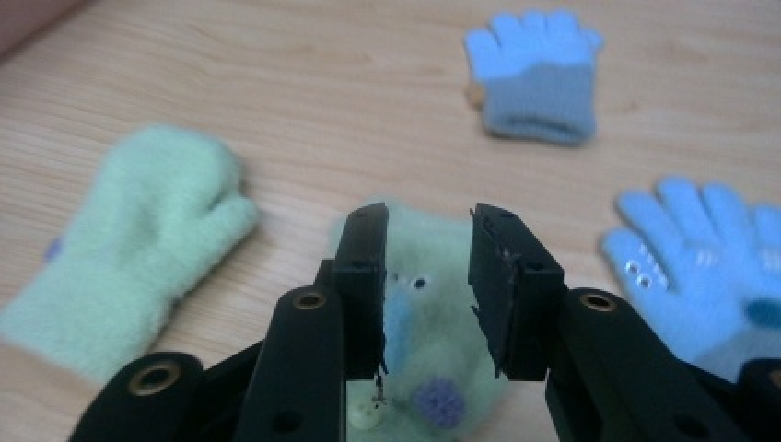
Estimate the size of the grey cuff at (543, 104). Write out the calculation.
Physical size: about 5.8 cm
Edge pixels: (483, 104), (592, 104)
Size in the image = 592 - 483 = 109 px
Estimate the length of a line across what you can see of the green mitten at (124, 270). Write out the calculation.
Physical size: about 10.5 cm
Edge pixels: (61, 365), (213, 141)
Size in the image = sqrt((213 - 61)^2 + (365 - 141)^2) = 271 px
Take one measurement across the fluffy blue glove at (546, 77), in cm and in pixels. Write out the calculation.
Physical size: about 6.8 cm
Edge pixels: (472, 77), (592, 77)
Size in the image = 592 - 472 = 120 px
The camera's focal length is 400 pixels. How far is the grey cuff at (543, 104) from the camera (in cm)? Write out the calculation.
Depth = focal length * physical size / size in the image = 400 * 5.8 / 109 = 21.3 cm
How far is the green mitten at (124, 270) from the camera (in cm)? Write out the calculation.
Depth = focal length * physical size / size in the image = 400 * 10.5 / 271 = 15.5 cm
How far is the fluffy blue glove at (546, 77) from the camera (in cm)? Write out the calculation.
Depth = focal length * physical size / size in the image = 400 * 6.8 / 120 = 22.7 cm
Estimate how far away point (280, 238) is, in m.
0.186
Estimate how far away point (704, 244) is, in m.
0.170
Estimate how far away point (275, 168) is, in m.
0.210
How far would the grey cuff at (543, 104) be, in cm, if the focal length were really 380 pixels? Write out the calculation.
Depth = focal length * physical size / size in the image = 380 * 5.8 / 109 = 20.2 cm
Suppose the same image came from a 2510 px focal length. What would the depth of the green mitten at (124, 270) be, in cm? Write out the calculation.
Depth = focal length * physical size / size in the image = 2510 * 10.5 / 271 = 97.3 cm
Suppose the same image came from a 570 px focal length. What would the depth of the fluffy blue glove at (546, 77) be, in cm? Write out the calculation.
Depth = focal length * physical size / size in the image = 570 * 6.8 / 120 = 32.3 cm
